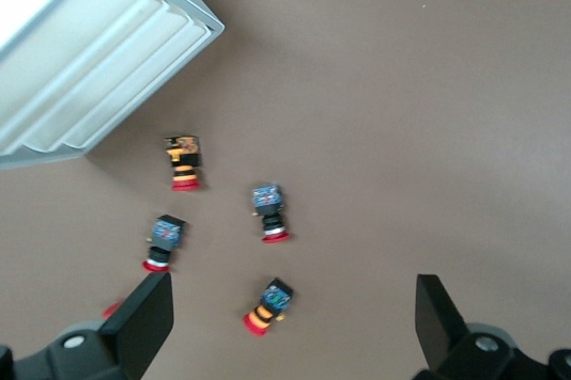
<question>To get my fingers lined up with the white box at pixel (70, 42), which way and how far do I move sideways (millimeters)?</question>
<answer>208 to the left</answer>
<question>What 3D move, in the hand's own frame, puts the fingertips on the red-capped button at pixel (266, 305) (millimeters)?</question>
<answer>64 to the left, 203 down and 395 forward</answer>
